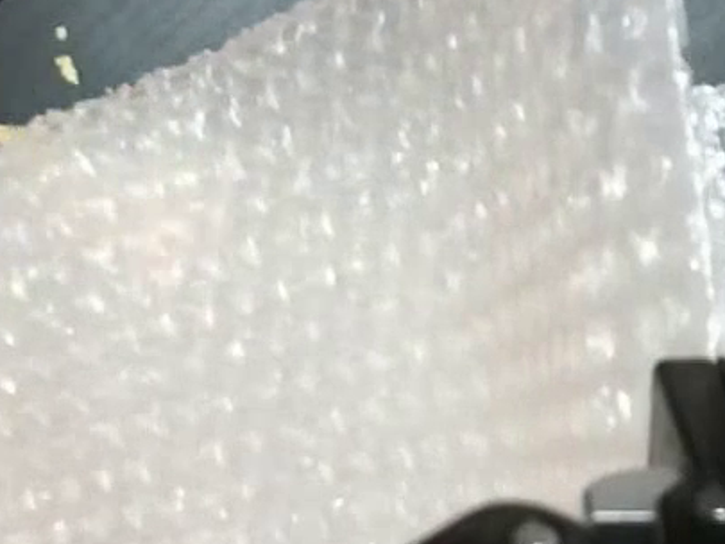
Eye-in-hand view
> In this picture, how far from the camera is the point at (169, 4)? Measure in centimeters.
Maybe 38.5 cm.
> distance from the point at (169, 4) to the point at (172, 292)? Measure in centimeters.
They're about 9.7 cm apart.
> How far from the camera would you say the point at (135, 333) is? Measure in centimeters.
I'd say 33.7 cm.
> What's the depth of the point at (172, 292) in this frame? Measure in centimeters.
33.2 cm from the camera.
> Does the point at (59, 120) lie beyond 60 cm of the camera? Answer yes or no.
no
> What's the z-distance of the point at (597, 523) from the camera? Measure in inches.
Depth: 5.0 in.
